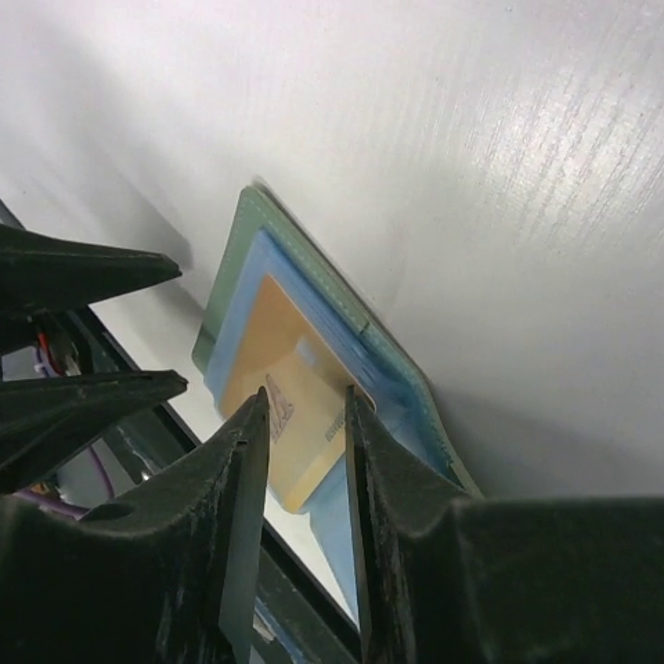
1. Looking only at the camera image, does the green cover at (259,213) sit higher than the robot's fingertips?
yes
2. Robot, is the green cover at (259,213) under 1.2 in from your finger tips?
no
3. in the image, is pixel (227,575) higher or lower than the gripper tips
lower
